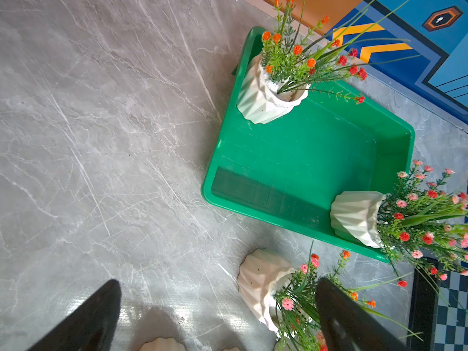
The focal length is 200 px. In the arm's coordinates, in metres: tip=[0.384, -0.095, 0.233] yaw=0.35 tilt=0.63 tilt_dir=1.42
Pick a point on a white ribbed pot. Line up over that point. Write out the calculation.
White ribbed pot: at (260, 107)
Spot straight below the gripper: (171, 223)
Error right in the image ~ 0.118 m
Error up in the image ~ 0.159 m
Image right, in the arm's axes = (cos(yaw), sin(yaw)) = (cos(0.35), sin(0.35)) = (0.939, 0.343)
Image up, in the arm's axes = (-sin(yaw), cos(yaw)) = (-0.343, 0.939)
Move = error right * image right + error up * image up = 0.118 * (0.939, 0.343) + 0.159 * (-0.343, 0.939) = (0.056, 0.190) m
Goal = tip + move = (0.384, -0.095) + (0.056, 0.190) = (0.440, 0.095) m
Length of the move = sqrt(0.056**2 + 0.190**2) = 0.198 m
Already lined up (within 0.02 m)? 0.198 >= 0.02, so no
